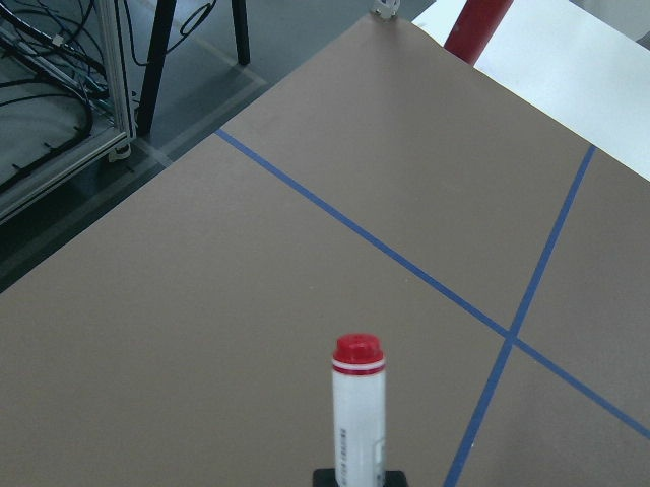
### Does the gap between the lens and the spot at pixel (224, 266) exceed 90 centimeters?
No.

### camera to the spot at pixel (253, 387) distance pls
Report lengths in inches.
About 16.3 inches.

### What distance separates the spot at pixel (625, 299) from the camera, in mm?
About 575 millimeters.

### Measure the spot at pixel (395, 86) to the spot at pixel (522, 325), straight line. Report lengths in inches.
About 14.8 inches.

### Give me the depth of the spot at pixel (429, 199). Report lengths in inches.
About 23.0 inches.

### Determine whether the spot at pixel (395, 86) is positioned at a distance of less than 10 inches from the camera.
No.

